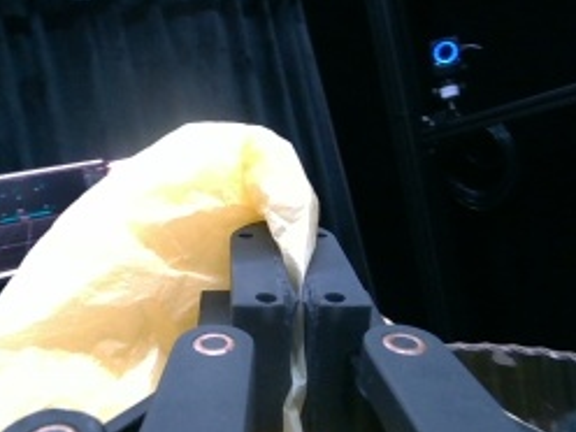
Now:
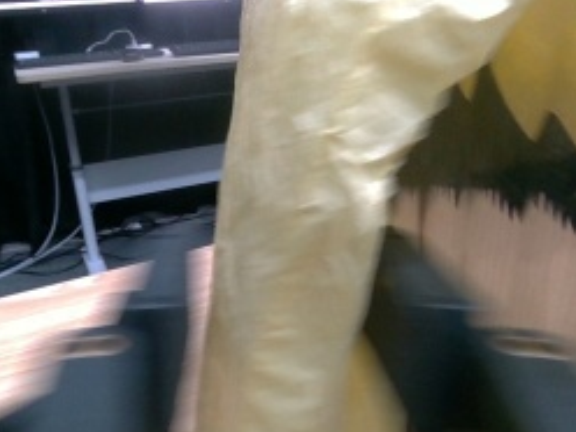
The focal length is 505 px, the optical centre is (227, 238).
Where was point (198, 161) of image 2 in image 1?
hidden
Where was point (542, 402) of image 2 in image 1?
on the gripper
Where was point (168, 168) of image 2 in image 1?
hidden
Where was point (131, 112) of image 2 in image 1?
hidden
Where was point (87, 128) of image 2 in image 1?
hidden
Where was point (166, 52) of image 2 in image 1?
hidden
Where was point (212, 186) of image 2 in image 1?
hidden
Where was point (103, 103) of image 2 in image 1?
hidden
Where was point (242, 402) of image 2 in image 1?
out of view
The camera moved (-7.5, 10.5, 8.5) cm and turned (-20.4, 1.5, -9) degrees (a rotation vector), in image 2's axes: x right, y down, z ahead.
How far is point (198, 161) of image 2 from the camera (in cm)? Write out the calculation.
In image 1: hidden, so can't triangulate
Estimated depth ≈ 192.7 cm
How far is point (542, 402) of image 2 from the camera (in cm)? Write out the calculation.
In image 1: it moves with the camera, so can't triangulate
Estimated depth ≈ 5.9 cm
